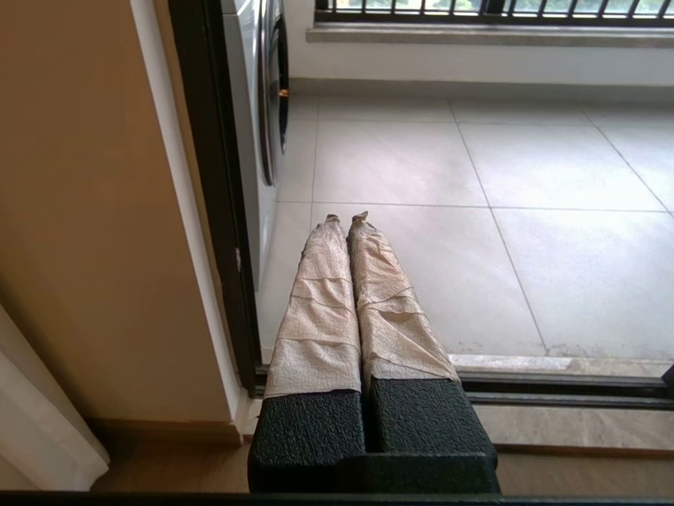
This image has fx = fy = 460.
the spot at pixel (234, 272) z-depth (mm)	720
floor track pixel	(558, 390)
